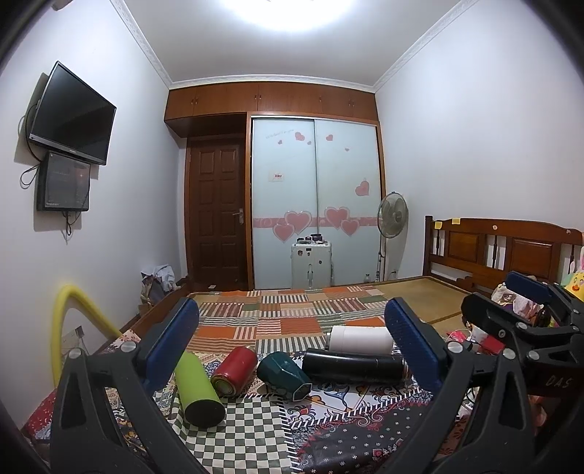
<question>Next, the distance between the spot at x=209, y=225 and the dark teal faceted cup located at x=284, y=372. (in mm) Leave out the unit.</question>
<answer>2738</answer>
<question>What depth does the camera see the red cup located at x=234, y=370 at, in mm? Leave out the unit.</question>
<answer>337</answer>
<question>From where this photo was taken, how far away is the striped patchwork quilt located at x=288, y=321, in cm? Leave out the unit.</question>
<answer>105.6</answer>
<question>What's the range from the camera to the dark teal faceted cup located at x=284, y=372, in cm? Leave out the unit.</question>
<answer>32.7</answer>
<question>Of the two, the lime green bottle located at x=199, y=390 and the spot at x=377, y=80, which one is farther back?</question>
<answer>spot at x=377, y=80</answer>
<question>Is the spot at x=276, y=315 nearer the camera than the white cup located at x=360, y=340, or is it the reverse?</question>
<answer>white cup located at x=360, y=340</answer>
